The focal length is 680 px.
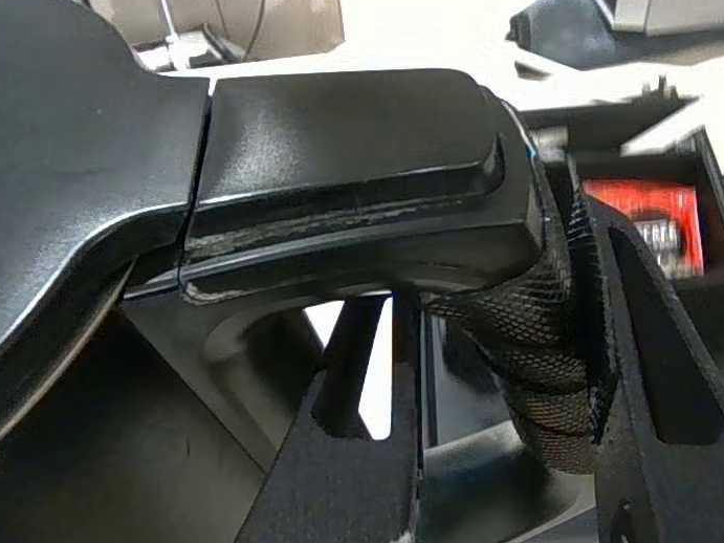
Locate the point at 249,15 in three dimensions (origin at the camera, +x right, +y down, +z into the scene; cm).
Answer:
(-25.6, -59.3, 158.6)

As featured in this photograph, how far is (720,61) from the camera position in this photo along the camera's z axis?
543 millimetres

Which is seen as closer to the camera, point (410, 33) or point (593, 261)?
point (593, 261)

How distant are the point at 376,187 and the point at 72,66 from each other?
0.047m

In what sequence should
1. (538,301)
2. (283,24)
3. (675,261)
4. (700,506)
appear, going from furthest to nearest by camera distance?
(283,24) → (675,261) → (538,301) → (700,506)

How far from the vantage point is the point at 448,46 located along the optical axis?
633 millimetres

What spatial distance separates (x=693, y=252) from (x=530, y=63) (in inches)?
10.45

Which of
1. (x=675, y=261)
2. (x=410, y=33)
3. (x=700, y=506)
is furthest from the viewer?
(x=410, y=33)

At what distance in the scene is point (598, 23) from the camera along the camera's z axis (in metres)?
0.567

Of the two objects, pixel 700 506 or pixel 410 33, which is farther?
pixel 410 33

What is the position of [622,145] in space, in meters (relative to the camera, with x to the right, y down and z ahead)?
(0.160, -0.077, 0.396)

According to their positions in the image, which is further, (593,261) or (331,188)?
(593,261)

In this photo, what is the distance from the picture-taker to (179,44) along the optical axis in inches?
60.66

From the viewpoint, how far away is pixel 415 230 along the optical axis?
77mm

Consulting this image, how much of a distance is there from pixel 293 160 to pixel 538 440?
74 mm

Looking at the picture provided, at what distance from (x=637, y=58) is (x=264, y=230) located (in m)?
0.571

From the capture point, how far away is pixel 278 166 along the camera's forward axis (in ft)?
0.261

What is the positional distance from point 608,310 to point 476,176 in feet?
0.103

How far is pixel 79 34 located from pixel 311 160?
45 millimetres

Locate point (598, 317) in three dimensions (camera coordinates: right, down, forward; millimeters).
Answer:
(34, 7, 95)

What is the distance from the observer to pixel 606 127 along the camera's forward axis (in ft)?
1.295

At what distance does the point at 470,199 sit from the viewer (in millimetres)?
77

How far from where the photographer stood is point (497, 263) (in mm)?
81
